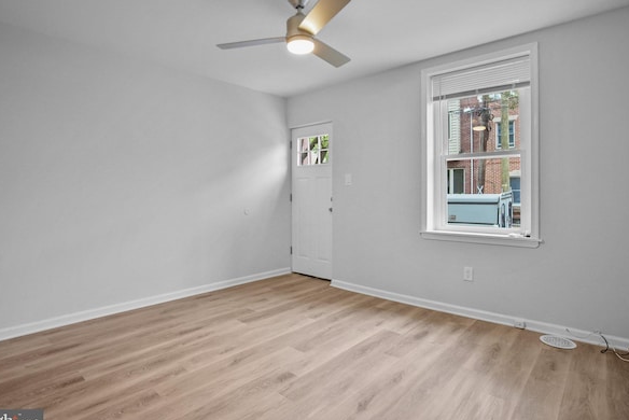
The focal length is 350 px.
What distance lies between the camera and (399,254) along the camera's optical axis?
3875mm

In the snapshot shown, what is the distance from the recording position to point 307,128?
16.1ft

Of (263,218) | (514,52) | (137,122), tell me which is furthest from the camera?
(263,218)

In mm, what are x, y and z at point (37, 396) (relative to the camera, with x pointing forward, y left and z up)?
(2043, 1593, -1073)

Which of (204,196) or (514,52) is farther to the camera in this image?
(204,196)

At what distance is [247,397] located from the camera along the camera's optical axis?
6.65 feet

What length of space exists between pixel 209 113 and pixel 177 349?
2667mm

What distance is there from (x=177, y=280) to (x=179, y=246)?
38 centimetres

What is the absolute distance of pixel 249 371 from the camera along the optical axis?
7.67 ft

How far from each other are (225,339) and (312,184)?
257cm

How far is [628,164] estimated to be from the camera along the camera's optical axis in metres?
2.58

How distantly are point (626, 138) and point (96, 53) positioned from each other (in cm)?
449

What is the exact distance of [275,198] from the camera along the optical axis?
498 cm

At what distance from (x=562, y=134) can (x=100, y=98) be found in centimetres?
408

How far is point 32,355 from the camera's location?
2573 millimetres

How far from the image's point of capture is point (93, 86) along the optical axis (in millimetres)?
3274

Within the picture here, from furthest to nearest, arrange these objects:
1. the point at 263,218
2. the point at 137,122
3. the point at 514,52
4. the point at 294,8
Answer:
1. the point at 263,218
2. the point at 137,122
3. the point at 514,52
4. the point at 294,8

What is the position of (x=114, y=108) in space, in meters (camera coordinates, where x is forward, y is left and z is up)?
(3.42, 1.94, 0.99)

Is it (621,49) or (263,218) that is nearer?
(621,49)

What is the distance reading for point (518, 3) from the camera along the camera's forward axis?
2.51 meters

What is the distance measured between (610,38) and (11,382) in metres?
4.75

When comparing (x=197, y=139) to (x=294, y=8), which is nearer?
(x=294, y=8)

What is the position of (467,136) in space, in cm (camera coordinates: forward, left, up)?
(345, -150, 72)
